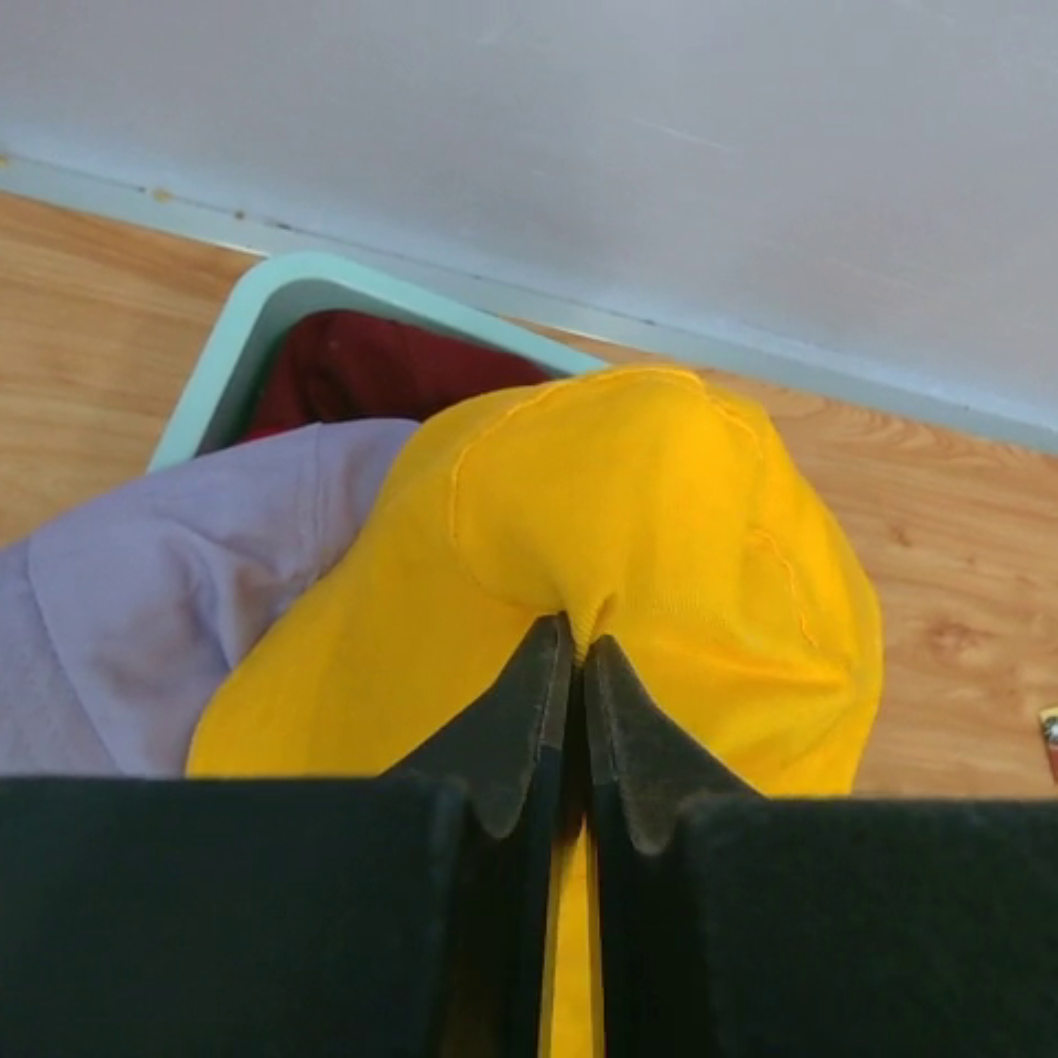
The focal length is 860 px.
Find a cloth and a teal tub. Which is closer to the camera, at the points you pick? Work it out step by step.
Cloth: at (71, 651), depth ~ 22.2 cm
Teal tub: at (287, 287), depth ~ 31.4 cm
Comparison: 22.2 < 31.4
Closer: cloth
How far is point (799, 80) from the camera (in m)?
0.376
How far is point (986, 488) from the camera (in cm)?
60.4
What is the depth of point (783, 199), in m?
0.448
